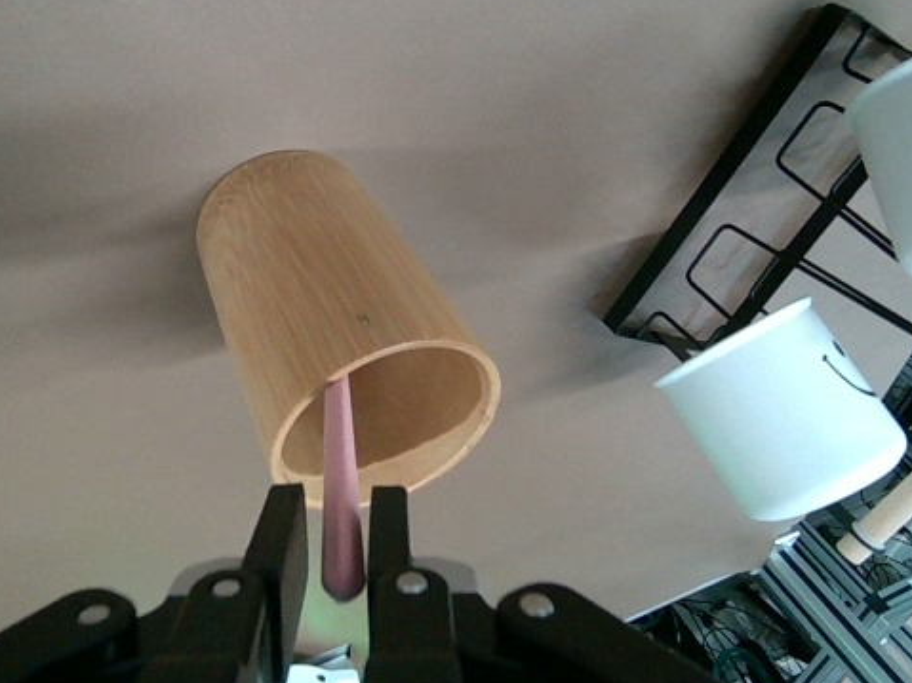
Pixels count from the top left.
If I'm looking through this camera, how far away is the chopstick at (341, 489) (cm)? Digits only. 16.8
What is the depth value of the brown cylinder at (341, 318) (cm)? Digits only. 22.9
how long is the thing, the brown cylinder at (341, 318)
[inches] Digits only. 5.6
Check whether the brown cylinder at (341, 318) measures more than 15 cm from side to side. Nope.
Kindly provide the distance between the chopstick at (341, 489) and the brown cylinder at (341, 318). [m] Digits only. 0.070
